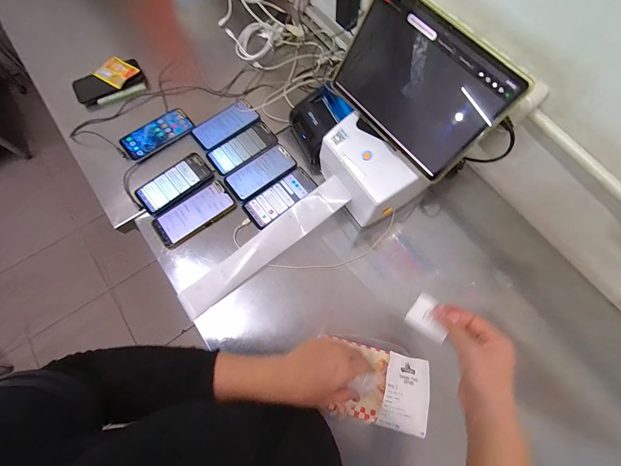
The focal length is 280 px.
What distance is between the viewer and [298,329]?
552 mm

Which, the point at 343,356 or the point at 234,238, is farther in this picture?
the point at 234,238

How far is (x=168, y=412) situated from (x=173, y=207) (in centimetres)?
40.9

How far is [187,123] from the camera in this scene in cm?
68.0

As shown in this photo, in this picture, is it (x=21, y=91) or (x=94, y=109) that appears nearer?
(x=94, y=109)

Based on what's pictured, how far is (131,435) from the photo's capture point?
0.998ft

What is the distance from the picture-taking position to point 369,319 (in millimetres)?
766

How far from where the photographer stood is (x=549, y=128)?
0.483 m

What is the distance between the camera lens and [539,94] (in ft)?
1.522

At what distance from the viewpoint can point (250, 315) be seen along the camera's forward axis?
0.557 m

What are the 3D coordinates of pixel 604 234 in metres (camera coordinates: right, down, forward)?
(0.534, 0.003, 0.512)

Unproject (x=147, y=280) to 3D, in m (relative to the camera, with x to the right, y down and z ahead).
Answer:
(-0.876, 0.252, 1.510)

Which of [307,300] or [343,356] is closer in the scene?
[343,356]

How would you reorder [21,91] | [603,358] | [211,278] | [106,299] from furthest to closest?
[21,91]
[106,299]
[603,358]
[211,278]

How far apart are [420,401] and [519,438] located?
18.9 centimetres

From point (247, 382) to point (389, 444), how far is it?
498 millimetres

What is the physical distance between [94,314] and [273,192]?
1.400 meters

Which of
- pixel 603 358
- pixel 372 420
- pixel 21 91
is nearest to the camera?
pixel 372 420

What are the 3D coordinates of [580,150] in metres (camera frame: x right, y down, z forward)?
(0.447, -0.136, 0.466)

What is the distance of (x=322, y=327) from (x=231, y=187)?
1.179 feet

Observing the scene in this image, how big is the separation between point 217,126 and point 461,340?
65.7 cm

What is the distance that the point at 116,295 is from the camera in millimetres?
1445

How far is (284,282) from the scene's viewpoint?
57.6 cm
